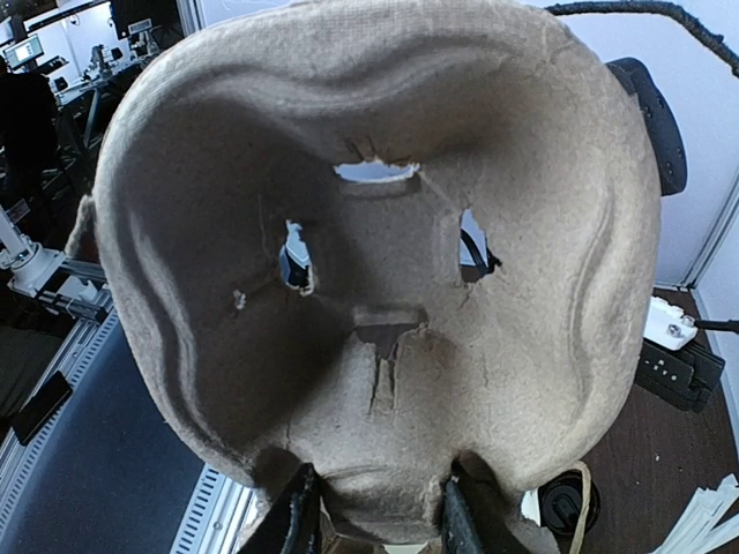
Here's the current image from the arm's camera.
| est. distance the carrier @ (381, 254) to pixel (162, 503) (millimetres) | 555 |
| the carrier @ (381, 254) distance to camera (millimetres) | 107 |
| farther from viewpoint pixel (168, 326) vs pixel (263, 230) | pixel (263, 230) |
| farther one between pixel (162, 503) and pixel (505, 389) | pixel (162, 503) |
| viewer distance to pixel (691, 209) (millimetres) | 584 |
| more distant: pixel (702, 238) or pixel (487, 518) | pixel (702, 238) |
